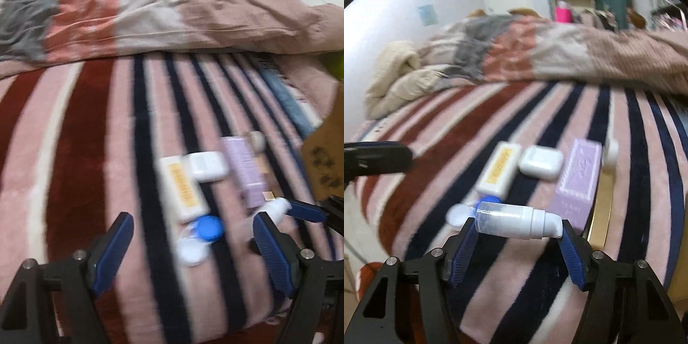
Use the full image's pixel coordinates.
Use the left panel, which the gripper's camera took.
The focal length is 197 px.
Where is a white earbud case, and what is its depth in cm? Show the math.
Position in the image: (207, 166)
Opposite edges: (205, 152), (209, 182)
Apparent size = sqrt((209 - 205)**2 + (182 - 152)**2) = 30 px
Actual size ~ 4.0 cm
Depth = focal length * actual size / apparent size = 197 * 4.0 / 30 = 26.3 cm
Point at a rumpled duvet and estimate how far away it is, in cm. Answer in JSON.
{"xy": [146, 12], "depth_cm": 32.5}
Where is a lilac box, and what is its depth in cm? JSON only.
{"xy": [246, 170], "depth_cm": 24.9}
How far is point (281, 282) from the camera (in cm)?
6.7
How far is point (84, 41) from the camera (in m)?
0.30
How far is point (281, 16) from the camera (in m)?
0.39
